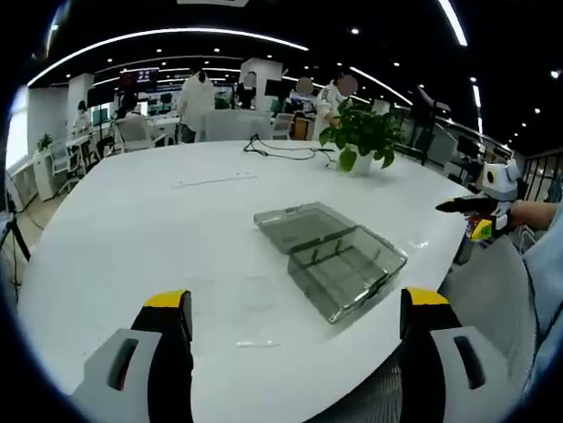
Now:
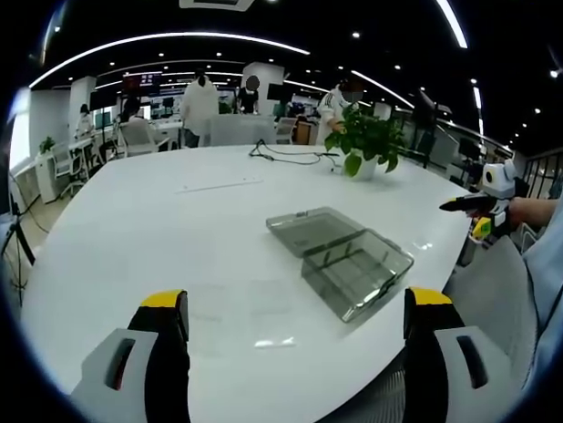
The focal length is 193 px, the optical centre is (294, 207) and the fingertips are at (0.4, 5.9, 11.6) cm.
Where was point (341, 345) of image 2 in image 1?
[327, 347]
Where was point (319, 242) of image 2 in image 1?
[307, 238]
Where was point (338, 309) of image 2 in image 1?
[324, 309]
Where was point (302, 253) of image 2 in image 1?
[289, 250]
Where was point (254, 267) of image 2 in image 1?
[241, 264]
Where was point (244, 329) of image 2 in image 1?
[231, 327]
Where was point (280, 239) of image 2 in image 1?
[267, 235]
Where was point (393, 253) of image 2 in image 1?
[385, 251]
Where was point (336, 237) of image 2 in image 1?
[326, 233]
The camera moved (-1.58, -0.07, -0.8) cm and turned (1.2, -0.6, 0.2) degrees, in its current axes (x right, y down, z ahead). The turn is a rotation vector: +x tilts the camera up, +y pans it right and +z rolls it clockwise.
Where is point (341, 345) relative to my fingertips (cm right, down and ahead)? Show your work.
Match in image 1: (327, 347)
Lens distortion: too large to triangulate
Depth: about 18.5 cm
Right of the camera: about 5.7 cm
Down from the camera: about 16.8 cm
From the fingertips = (right, down, depth) - fingertips = (5.7, 16.8, 18.5) - (0.4, 5.9, 11.6) = (5.3, 10.9, 6.9) cm
Between the fingers? no
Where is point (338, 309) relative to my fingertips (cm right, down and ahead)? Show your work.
Match in image 1: (324, 309)
Lens distortion: too large to triangulate
Depth: about 22.4 cm
Right of the camera: about 5.8 cm
Down from the camera: about 13.4 cm
From the fingertips = (right, down, depth) - fingertips = (5.8, 13.4, 22.4) - (0.4, 5.9, 11.6) = (5.4, 7.5, 10.8) cm
Between the fingers? no
